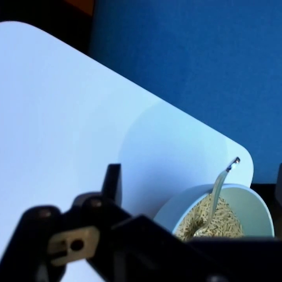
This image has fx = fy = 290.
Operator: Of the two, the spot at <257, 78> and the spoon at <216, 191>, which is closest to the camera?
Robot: The spoon at <216, 191>, it seems.
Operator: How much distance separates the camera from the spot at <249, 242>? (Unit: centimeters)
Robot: That's 9.4 centimeters.
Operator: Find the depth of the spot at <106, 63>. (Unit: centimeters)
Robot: Approximately 51.8 centimeters.
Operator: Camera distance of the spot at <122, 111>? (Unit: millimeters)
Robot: About 291 millimeters.
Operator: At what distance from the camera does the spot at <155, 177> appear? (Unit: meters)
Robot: It's roughly 0.317 meters from the lens.
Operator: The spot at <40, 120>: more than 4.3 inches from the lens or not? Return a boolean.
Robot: true
